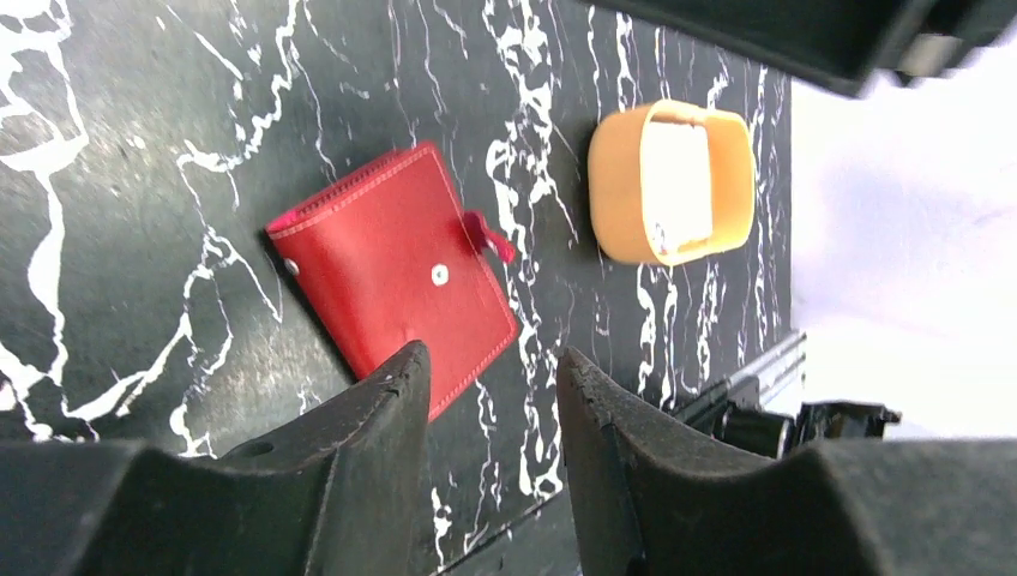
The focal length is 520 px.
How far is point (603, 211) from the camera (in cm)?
32.2
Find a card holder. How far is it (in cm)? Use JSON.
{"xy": [379, 243], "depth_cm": 20.5}
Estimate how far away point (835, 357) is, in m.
0.685
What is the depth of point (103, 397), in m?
0.159
